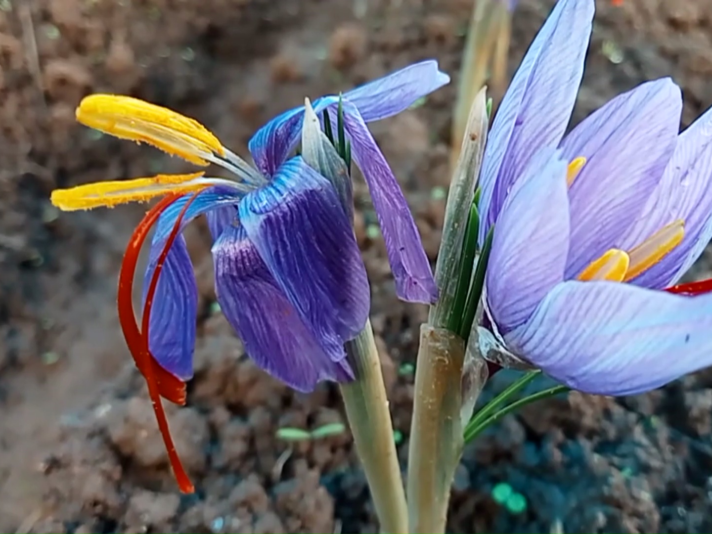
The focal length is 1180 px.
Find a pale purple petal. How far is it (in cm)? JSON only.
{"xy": [644, 333], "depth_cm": 10.8}
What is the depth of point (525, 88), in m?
0.12
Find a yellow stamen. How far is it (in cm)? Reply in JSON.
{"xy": [125, 191], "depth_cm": 13.1}
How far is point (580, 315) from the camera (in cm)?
11.3
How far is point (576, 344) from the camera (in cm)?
11.5
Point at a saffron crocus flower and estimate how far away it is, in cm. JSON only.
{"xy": [257, 241], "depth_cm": 12.2}
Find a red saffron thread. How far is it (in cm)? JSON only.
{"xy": [138, 339], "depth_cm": 13.0}
